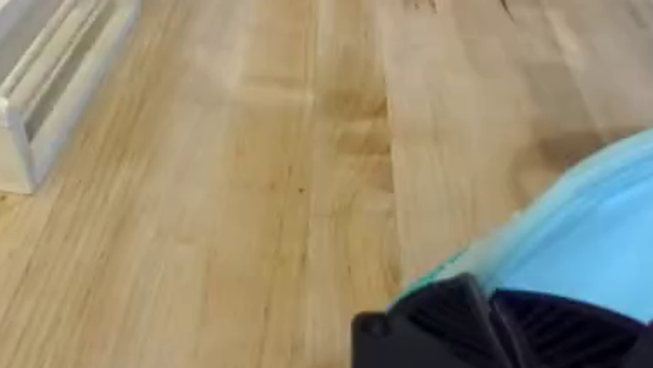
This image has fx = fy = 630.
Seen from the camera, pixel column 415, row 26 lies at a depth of 47.3 centimetres.
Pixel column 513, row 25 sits 49.4 centimetres from the camera.
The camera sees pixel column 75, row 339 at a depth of 25.6 centimetres.
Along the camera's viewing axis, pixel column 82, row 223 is 30.1 centimetres out.
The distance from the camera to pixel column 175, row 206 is 31.6 centimetres.
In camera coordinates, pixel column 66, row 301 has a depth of 26.9 centimetres.
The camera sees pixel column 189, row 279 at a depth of 28.5 centimetres.
